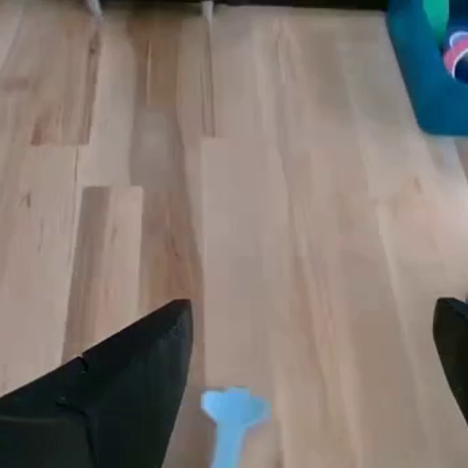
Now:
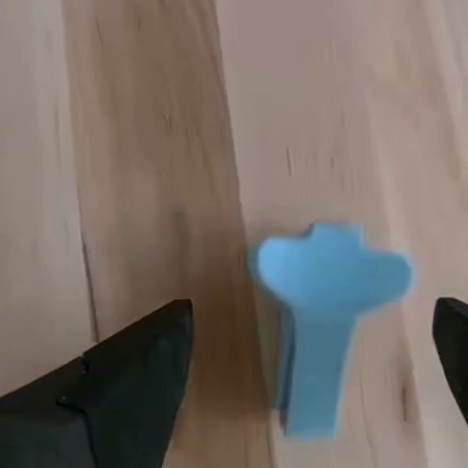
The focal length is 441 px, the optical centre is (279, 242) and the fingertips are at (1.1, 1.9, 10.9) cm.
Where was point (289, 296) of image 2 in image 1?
[214, 415]
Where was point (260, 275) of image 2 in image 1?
[203, 407]
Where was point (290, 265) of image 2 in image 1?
[216, 402]
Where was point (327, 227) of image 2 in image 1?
[233, 387]
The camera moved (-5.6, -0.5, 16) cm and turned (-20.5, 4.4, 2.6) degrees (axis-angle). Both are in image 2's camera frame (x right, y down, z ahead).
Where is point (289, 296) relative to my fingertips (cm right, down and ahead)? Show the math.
Same point in image 1: (214, 415)
Lens distortion: small
Corrected for the turn = (214, 415) rotated by (20.5, -4.4, -2.6) degrees = (189, 253)
Parallax in x = 189 − 289 = -100 px
Pixels from centre = 189 − 279 = -90 px
Depth = (focal length × move right − pixels from centre × move ahead) ÷ parallax = (441 × (-5.6) − (-90) × 16) ÷ (-100) = (-2469.6 − (-1440)) ÷ (-100) = -1029.6 ÷ (-100) = 10.3 cm
Right of the camera = (x − centre x) × depth ÷ focal length = (289 − 279) × 10.3 ÷ 441 = 0.2 cm
Down from the camera = (y − centre y) × depth ÷ focal length = (296 − 242) × 10.3 ÷ 441 = 1.3 cm
Offset = (right, down, depth) − fingertips = (0.2, 1.3, 10.3) − (1.1, 1.9, 10.9) = (-0.9, -0.6, -0.6) cm
Between the fingers? yes
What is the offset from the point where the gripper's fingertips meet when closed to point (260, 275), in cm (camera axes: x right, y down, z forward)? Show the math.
Same point in image 1: (203, 407)
Lens distortion: small
Corrected for the turn = (203, 407) rotated by (20.5, -4.4, -2.6) degrees = (177, 247)
Parallax in x = 177 − 260 = -83 px
Pixels from centre = 177 − 279 = -102 px
Depth = (focal length × move right − pixels from centre × move ahead) ÷ parallax = (441 × (-5.6) − (-102) × 16) ÷ (-83) = (-2469.6 − (-1632)) ÷ (-83) = -837.6 ÷ (-83) = 10.1 cm
Right of the camera = (x − centre x) × depth ÷ focal length = (260 − 279) × 10.1 ÷ 441 = -0.4 cm
Down from the camera = (y − centre y) × depth ÷ focal length = (275 − 242) × 10.1 ÷ 441 = 0.8 cm
Offset = (right, down, depth) − fingertips = (-0.4, 0.8, 10.1) − (1.1, 1.9, 10.9) = (-1.5, -1.1, -0.8) cm
Between the fingers? maybe
